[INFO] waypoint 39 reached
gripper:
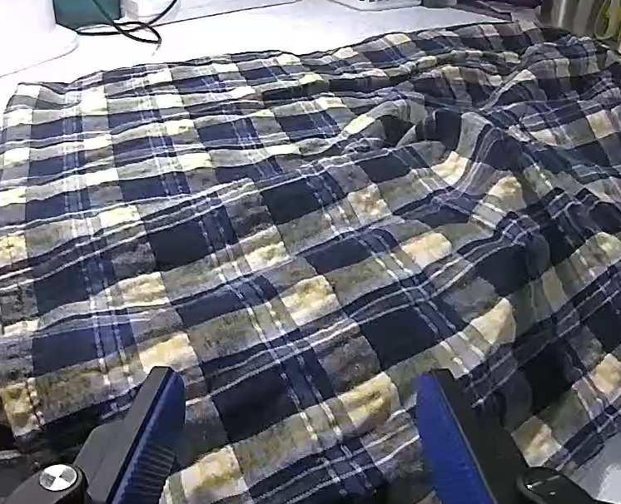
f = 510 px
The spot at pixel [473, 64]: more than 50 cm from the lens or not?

No

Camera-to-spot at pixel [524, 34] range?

42.2 cm

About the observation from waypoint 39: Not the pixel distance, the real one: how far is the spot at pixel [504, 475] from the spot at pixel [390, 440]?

6.0 cm

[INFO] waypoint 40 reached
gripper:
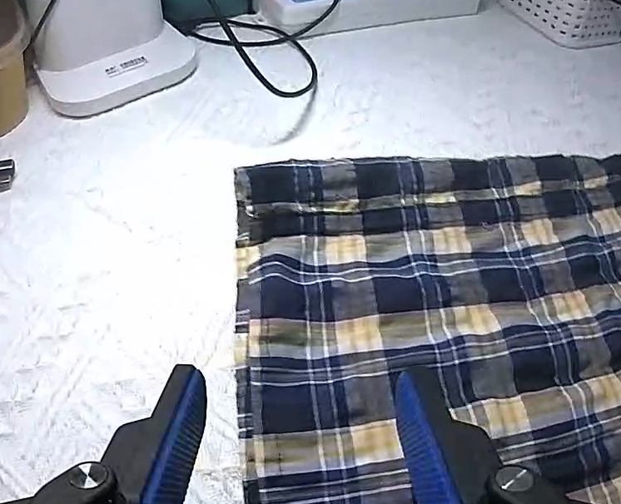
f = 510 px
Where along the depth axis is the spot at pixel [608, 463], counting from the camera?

15.6 cm

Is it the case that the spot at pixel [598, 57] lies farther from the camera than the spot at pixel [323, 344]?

Yes

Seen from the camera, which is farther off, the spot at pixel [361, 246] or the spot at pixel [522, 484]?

The spot at pixel [361, 246]

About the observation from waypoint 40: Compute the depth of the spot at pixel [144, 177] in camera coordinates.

25.3 cm

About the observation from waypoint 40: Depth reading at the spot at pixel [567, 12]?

35.9 cm

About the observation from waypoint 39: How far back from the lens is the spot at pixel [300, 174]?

22.3 cm

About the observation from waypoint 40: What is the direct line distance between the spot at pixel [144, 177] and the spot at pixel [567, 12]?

35.9 cm

